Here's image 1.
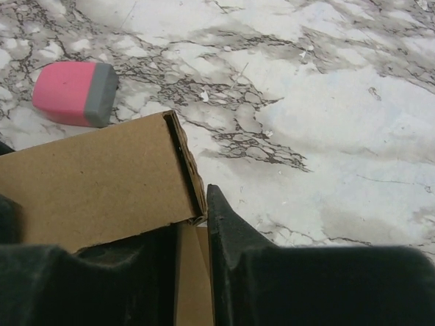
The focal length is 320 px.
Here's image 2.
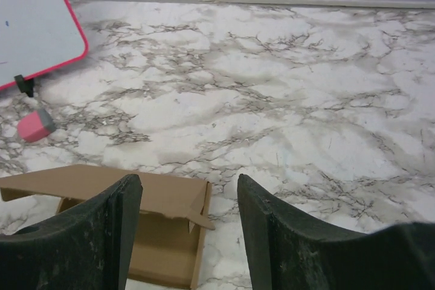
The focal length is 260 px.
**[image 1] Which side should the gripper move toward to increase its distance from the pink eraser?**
Right

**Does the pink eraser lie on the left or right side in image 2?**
Left

